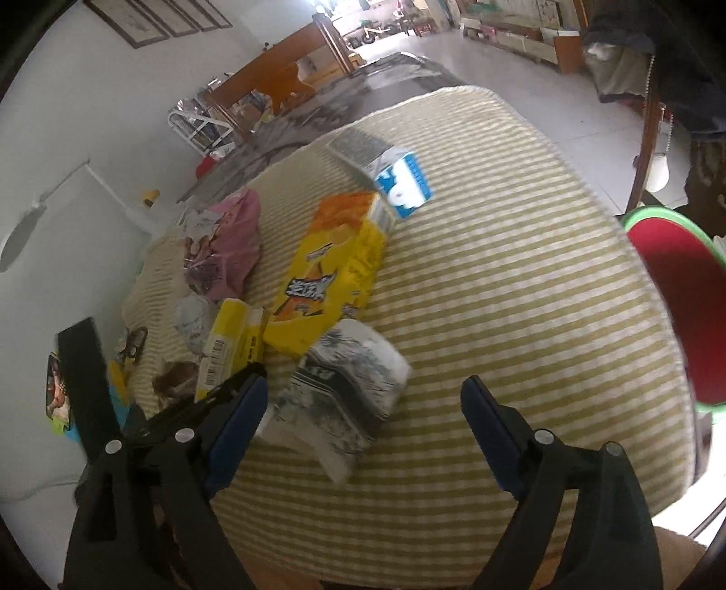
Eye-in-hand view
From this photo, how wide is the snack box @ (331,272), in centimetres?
Just about 6.7 centimetres.
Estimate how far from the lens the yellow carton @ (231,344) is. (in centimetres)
The depth is 20.4 centimetres.
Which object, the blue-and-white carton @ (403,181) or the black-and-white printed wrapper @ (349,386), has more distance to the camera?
the blue-and-white carton
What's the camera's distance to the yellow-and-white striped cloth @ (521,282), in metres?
That's 0.157 metres.
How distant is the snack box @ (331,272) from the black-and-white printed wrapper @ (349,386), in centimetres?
I get 8.3 centimetres.
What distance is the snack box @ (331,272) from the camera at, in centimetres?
18.9 centimetres or so.
